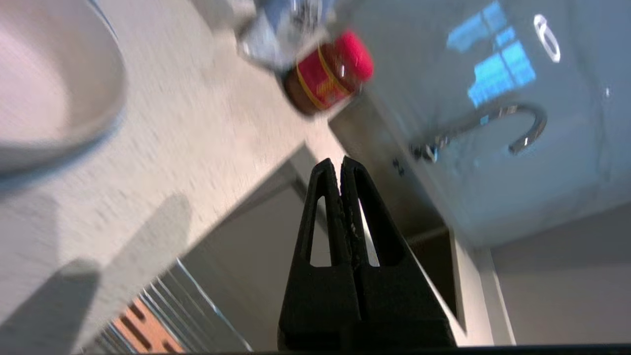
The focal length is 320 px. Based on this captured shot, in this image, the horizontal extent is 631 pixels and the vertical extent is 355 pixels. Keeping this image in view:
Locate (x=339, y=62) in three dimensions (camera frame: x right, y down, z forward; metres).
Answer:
(0.036, -0.164, 0.440)

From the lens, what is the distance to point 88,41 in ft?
0.71

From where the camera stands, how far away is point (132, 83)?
0.939 ft

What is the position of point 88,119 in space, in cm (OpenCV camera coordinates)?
(-15.2, -4.2, 21.5)

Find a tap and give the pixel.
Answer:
[540,122]

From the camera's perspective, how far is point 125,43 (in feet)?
0.99

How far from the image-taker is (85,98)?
0.22 meters

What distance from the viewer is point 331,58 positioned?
1.445ft

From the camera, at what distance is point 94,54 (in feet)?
0.71

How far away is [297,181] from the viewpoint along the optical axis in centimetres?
48.9

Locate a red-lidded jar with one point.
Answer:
(328, 73)

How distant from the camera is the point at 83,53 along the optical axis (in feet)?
0.71
